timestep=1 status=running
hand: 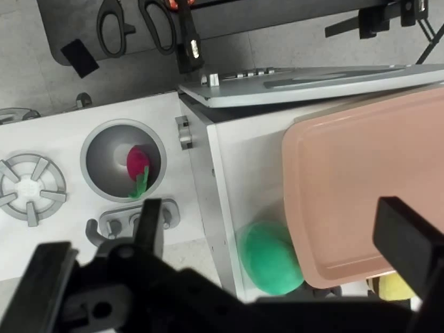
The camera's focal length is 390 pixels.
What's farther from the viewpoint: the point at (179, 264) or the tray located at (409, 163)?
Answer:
The point at (179, 264)
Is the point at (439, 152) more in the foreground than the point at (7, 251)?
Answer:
Yes
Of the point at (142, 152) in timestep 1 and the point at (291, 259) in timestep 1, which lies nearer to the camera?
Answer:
The point at (291, 259) in timestep 1
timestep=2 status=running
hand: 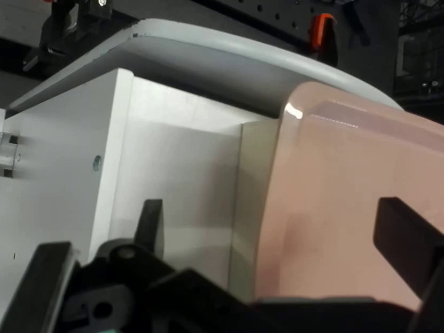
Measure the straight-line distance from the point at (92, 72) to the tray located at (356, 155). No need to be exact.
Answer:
Approximately 18 cm
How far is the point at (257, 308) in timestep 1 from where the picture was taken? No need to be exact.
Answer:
Approximately 9 cm
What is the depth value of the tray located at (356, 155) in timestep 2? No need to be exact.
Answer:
Approximately 21 cm
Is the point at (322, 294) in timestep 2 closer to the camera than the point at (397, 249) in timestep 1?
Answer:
No
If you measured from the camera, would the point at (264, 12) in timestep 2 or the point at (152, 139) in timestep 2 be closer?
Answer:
The point at (152, 139) in timestep 2
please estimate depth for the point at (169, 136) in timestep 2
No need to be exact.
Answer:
Approximately 21 cm
